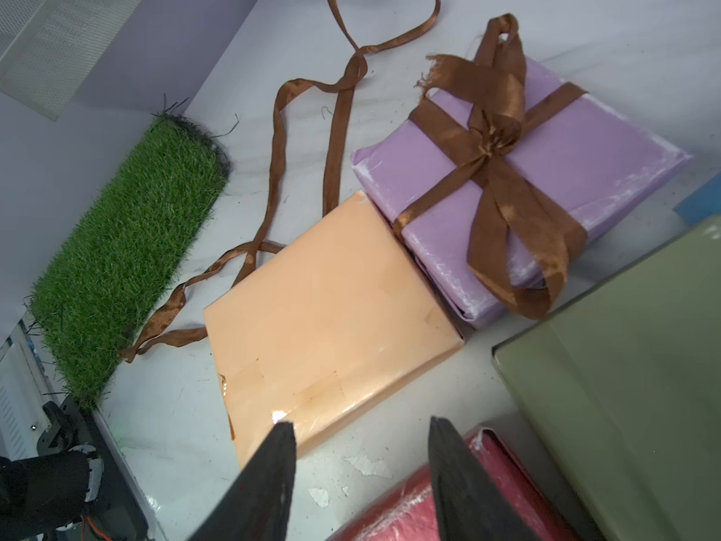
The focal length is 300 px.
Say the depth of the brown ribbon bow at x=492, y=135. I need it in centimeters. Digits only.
18.3
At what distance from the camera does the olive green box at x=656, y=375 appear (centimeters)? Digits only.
14.2
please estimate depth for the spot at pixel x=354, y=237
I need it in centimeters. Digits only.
22.0
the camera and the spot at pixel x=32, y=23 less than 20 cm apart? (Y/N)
N.
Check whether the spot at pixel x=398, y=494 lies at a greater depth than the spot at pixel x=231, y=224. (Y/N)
N.
